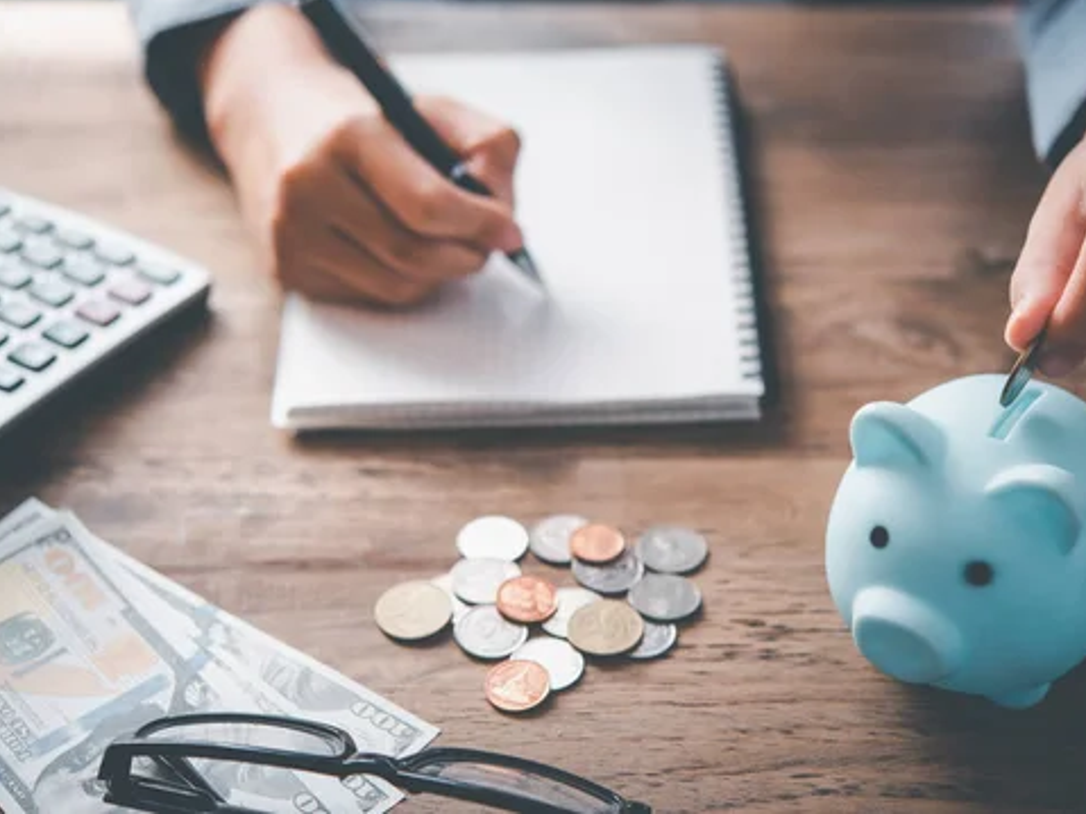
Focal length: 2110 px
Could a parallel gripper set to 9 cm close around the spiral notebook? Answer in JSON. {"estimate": false}
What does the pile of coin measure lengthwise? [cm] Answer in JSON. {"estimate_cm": 10.6}
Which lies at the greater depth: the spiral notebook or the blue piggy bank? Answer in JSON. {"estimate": "spiral notebook"}
